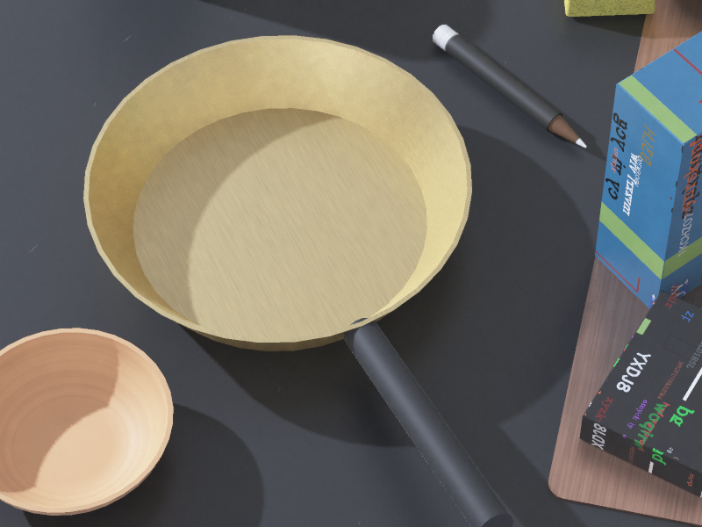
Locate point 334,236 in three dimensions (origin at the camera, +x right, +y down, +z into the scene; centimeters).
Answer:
(-1.0, -1.7, 146.6)

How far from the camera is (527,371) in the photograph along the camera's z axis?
4.627 ft

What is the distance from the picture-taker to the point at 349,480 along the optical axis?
1.367 metres

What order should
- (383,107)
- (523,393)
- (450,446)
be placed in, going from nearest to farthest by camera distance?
(450,446) → (523,393) → (383,107)

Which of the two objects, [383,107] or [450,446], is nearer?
[450,446]

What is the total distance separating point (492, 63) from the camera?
1535 millimetres

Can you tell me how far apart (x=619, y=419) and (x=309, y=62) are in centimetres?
32.7

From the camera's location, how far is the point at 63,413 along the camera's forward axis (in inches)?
54.79

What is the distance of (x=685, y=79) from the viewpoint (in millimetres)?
1324

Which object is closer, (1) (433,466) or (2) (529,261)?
(1) (433,466)

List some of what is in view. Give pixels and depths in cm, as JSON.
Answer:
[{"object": "pan", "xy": [290, 212], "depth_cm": 147.8}]

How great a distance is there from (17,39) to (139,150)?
0.144 meters

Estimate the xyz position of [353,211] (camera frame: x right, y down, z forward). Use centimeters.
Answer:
(0.1, -3.3, 147.8)

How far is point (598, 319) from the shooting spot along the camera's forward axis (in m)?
1.430

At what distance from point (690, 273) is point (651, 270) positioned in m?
0.031

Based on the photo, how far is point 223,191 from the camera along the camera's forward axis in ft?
4.882

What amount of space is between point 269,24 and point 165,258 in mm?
207

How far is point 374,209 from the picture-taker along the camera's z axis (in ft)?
4.851
